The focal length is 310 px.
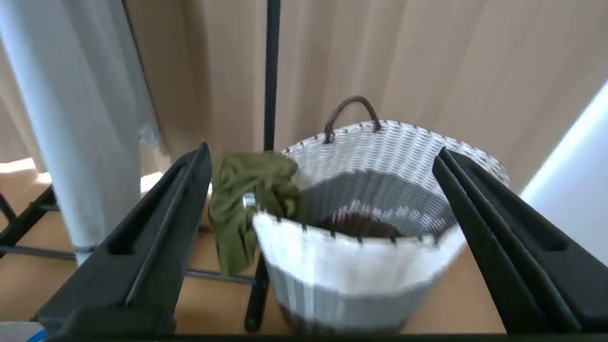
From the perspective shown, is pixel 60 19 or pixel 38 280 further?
pixel 38 280

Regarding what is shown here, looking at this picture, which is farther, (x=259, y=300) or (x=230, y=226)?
(x=259, y=300)

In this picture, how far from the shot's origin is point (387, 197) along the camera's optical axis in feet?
2.72

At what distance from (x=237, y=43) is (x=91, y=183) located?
45.8 centimetres

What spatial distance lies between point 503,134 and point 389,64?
0.38m

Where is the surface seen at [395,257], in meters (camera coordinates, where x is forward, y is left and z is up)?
(0.434, -0.127, -0.121)

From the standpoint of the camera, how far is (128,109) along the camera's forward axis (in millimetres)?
621

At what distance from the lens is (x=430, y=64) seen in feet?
2.59

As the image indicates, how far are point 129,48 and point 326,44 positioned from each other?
1.467 ft

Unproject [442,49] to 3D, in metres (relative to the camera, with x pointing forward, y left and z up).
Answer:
(0.766, -0.340, 0.302)

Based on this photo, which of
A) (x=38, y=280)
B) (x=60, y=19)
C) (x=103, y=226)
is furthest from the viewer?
(x=38, y=280)

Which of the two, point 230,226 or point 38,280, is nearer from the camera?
point 230,226

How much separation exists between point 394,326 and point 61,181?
661 mm

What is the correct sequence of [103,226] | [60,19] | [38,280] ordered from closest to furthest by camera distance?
[60,19]
[103,226]
[38,280]

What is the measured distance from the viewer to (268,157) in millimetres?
522

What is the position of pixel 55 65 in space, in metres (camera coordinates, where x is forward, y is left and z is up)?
(0.411, 0.336, 0.144)

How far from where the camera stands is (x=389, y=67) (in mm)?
810

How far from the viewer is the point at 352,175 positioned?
791 mm

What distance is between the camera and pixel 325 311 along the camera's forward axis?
570 mm

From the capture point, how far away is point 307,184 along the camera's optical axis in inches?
27.68

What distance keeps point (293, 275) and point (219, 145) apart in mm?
557

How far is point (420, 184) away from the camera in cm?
76.9

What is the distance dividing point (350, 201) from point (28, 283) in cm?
83.5
